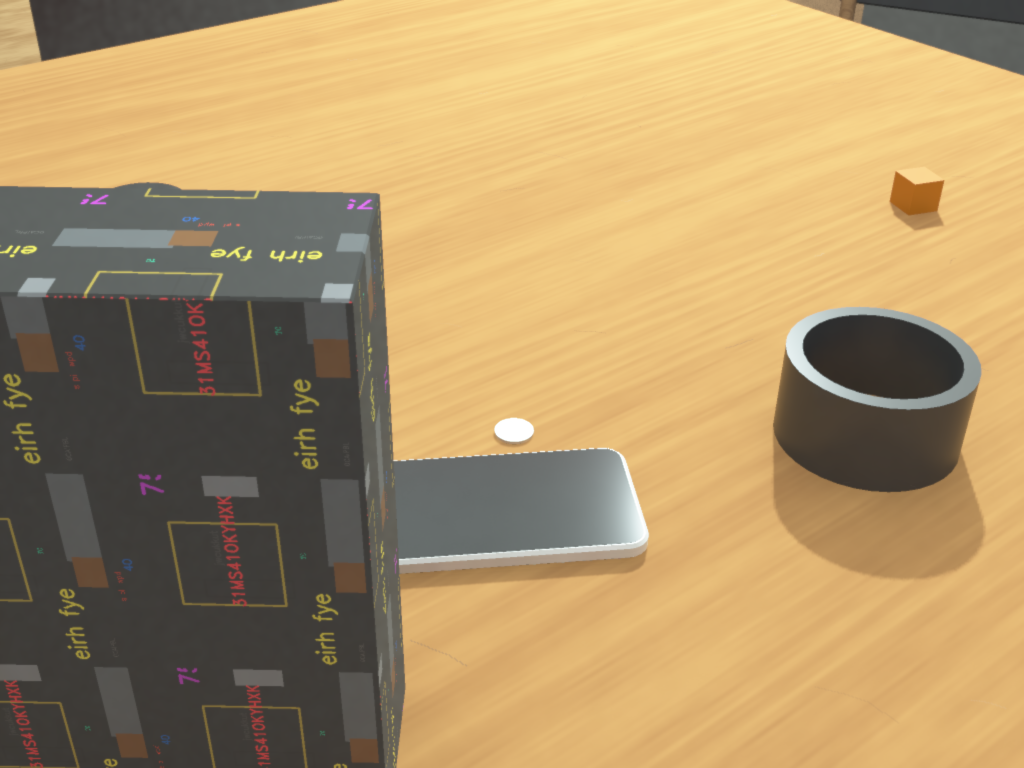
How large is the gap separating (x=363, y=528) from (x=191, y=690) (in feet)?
0.294

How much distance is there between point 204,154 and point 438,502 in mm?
450

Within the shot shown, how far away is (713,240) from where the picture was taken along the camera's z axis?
795mm

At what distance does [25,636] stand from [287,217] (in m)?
0.153

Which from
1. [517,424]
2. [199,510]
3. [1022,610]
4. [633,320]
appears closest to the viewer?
[199,510]

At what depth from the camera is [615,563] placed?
21.17 inches

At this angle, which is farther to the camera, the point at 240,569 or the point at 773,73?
the point at 773,73

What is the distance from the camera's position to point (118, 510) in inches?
13.61

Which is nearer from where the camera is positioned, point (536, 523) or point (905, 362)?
point (536, 523)

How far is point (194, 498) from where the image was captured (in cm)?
34.3

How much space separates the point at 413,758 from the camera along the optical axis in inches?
17.67

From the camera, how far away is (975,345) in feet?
2.270

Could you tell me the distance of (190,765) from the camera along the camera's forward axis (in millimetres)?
406

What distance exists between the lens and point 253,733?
39.7 cm

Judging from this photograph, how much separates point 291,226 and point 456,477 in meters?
0.252

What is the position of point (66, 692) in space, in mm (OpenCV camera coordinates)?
(-141, 97, 388)

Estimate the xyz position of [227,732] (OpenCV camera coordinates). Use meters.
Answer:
(-0.092, 0.113, 0.397)
